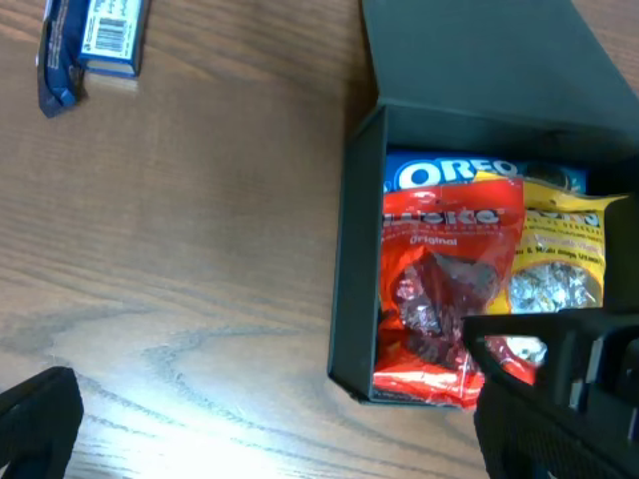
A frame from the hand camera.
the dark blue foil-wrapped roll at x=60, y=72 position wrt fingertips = left by 14.9 cm, up by 4.6 cm and forward by 24.8 cm
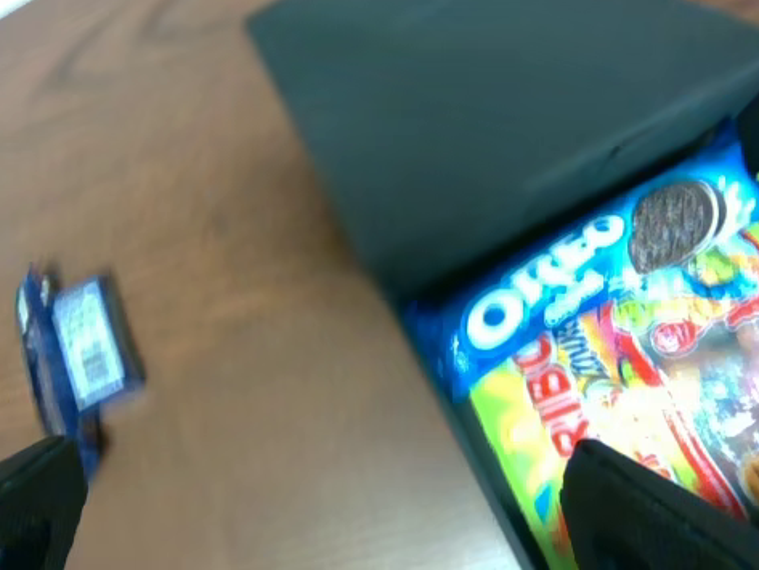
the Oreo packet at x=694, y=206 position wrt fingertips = right by 16.9 cm, up by 0.1 cm and forward by 15.3 cm
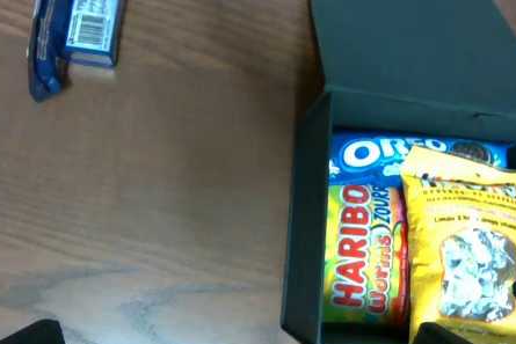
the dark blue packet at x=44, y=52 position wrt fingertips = left by 15.1 cm, up by 5.3 cm and forward by 25.0 cm
